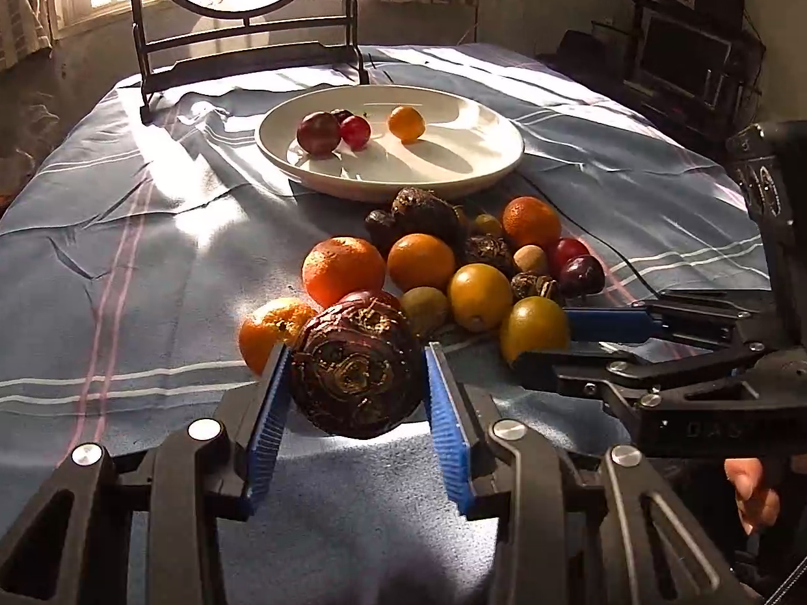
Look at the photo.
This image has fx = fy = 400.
Is the dark brown wrinkled fruit at (357,379) too big across to fit between gripper fingers set to 2.2 in? Return a boolean.
false
The dark brown wrinkled fruit at (357,379) doesn't move, so does the white plate at (469,147) have to travel farther from the camera or closer to the camera to get to it?
closer
For reaching the dark brown wrinkled fruit at (357,379), does the white plate at (469,147) go up or down in the picture?
down
